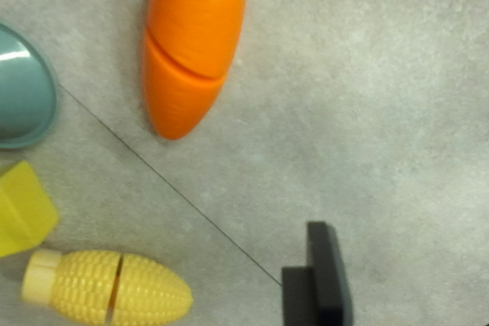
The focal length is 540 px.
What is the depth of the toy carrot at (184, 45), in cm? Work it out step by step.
Real size ≈ 3.3 cm
Endpoints: (144, 40), (235, 52)
Apparent size = √((235 − 144)² + (52 − 40)²) = 92 px
Distance from the camera = focal length × real size ÷ apparent size = 540 × 3.3 ÷ 92 = 19.4 cm
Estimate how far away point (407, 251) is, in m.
0.299
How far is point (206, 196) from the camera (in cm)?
26.3
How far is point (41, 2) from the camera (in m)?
0.206
